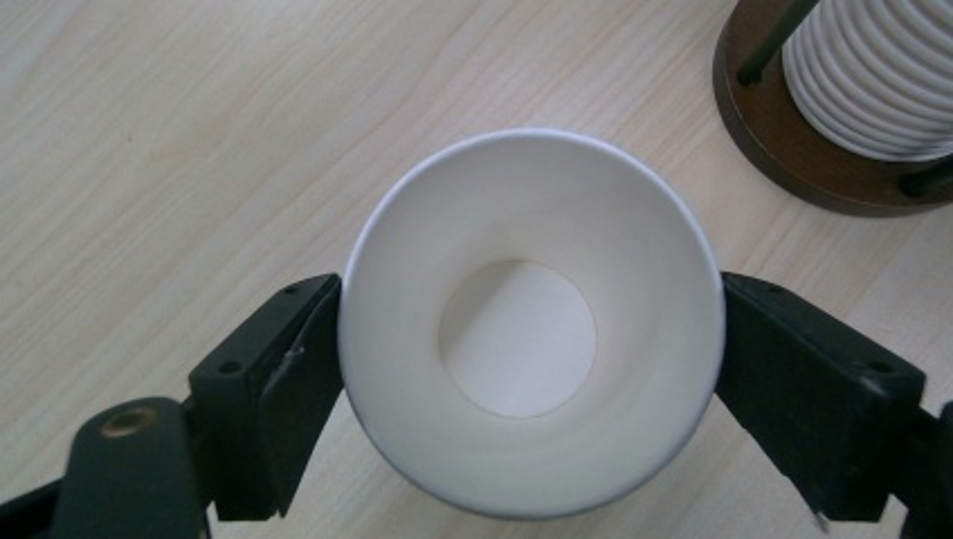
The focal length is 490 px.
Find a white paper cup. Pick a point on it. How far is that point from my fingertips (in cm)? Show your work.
Where the fingertips would meet: pixel (518, 302), depth ~ 11.4 cm
White paper cup: pixel (531, 333), depth ~ 12.6 cm
Ahead = object depth - fingertip depth = 12.6 - 11.4 = 1.2 cm
Right of the fingertips ~ 0.4 cm
Down from the fingertips ~ 0.9 cm
Total distance = sqrt(ahead**2 + right**2 + down**2) = sqrt(1.2**2 + 0.4**2 + 0.9**2) = 1.6 cm
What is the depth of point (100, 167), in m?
0.191
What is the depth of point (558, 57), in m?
0.191
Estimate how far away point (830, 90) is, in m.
0.154
